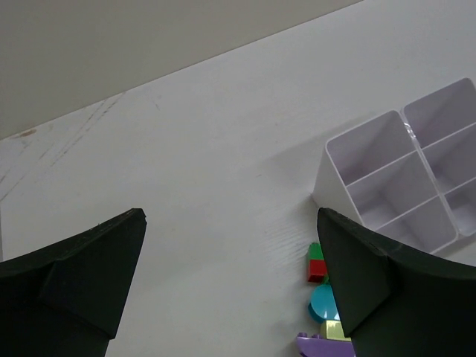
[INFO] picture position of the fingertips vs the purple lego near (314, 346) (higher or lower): higher
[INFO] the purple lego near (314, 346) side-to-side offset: 84 mm right
